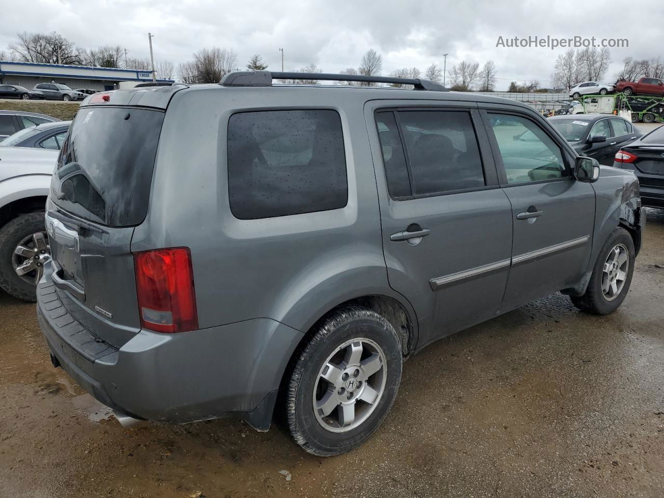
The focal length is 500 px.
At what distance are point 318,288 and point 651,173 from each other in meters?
7.08

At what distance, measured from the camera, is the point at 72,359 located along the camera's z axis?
7.63 ft

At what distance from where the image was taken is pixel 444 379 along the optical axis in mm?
3420

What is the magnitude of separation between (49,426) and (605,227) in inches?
162

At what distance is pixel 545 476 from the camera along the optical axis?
8.20 feet

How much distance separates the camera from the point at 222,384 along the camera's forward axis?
2146mm

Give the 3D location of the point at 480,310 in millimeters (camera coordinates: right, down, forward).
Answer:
(956, 397, 3254)

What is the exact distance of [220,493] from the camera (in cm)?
238

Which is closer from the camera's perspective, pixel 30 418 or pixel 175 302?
pixel 175 302

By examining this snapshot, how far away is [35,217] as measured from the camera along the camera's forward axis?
4.53 meters

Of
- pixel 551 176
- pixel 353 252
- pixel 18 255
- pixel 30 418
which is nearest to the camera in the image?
pixel 353 252

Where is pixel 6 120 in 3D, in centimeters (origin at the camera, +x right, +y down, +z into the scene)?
(-554, -218, 858)

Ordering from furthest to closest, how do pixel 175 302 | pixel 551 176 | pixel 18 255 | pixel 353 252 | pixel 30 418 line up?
pixel 18 255, pixel 551 176, pixel 30 418, pixel 353 252, pixel 175 302

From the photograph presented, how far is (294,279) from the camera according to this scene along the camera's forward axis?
2236mm

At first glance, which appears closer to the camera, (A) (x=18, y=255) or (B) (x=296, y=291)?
(B) (x=296, y=291)

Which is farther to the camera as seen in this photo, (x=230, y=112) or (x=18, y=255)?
(x=18, y=255)

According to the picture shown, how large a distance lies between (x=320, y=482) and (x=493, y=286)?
1606 mm

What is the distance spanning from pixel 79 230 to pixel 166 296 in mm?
653

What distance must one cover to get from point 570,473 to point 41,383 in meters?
3.22

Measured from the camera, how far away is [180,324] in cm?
200

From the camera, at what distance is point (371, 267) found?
97.6 inches

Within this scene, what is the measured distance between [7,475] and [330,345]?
1718 millimetres

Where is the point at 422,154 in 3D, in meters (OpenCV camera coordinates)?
(0.51, -0.53, 2.81)
